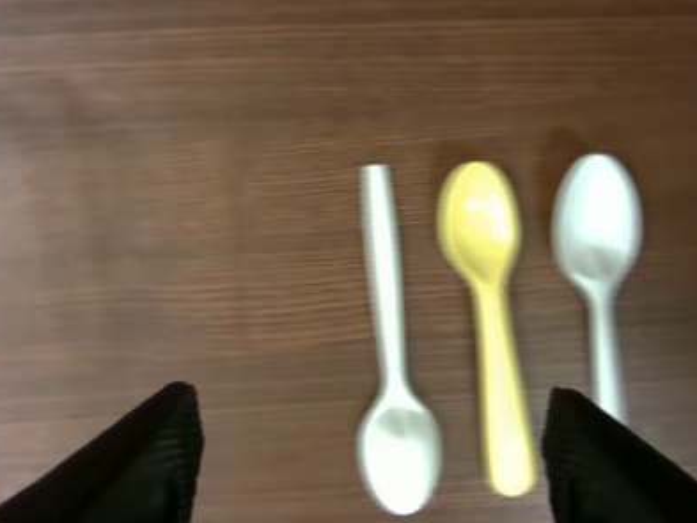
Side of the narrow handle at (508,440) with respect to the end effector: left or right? right
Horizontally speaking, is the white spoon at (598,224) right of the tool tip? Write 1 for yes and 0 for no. 1
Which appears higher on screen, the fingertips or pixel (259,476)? the fingertips
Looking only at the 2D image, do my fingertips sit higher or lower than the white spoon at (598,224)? lower
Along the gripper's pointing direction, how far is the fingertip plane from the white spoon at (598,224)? 158 millimetres
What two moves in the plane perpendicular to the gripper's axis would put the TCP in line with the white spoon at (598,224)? right: 101 millimetres, down: 44 millimetres
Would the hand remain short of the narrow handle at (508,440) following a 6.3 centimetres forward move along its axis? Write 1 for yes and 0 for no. 1
